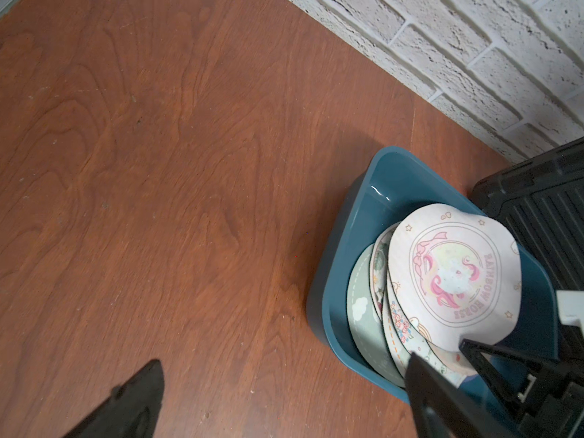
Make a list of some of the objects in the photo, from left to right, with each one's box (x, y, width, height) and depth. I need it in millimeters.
- blue plastic bin: [307, 147, 250, 280]; 347 mm
- white round paper coaster: [388, 204, 133, 148]; 334 mm

